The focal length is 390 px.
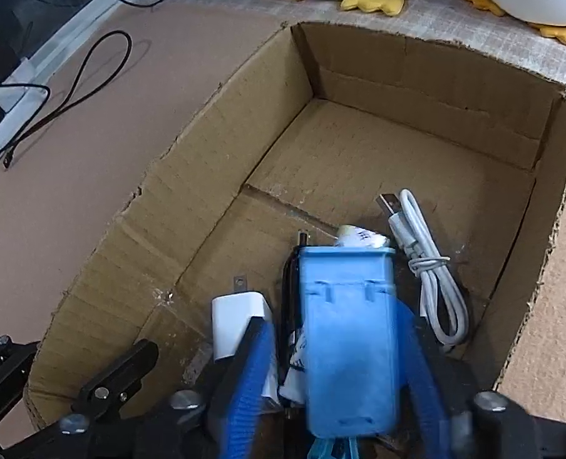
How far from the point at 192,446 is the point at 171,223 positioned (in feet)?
0.492

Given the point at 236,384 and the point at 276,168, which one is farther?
the point at 276,168

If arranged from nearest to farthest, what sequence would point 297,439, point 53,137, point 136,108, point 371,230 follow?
point 297,439
point 371,230
point 136,108
point 53,137

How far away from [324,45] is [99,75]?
299mm

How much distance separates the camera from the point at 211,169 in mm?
211

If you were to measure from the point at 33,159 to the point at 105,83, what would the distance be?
0.370ft

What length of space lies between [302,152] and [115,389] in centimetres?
16.7

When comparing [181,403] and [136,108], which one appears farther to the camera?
[136,108]

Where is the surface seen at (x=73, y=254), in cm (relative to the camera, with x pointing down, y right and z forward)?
(1.9, -16.2, 26.5)

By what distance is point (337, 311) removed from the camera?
15.0 cm

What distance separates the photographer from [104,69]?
15.08 inches

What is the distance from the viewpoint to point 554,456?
0.054 metres

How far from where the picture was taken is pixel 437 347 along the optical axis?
9.2 centimetres

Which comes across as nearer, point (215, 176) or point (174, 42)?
point (215, 176)

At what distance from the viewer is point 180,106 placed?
11.75 inches

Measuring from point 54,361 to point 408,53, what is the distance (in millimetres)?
242

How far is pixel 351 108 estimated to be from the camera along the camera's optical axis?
23.6cm

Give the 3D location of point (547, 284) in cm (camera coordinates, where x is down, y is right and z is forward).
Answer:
(2.8, 13.0, 15.8)

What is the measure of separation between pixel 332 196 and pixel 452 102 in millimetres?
85

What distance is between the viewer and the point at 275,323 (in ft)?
0.614

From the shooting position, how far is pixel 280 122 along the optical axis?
23.7 cm

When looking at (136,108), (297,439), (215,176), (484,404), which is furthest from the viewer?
(136,108)

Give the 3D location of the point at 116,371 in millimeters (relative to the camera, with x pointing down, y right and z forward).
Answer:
(68, -83, 167)
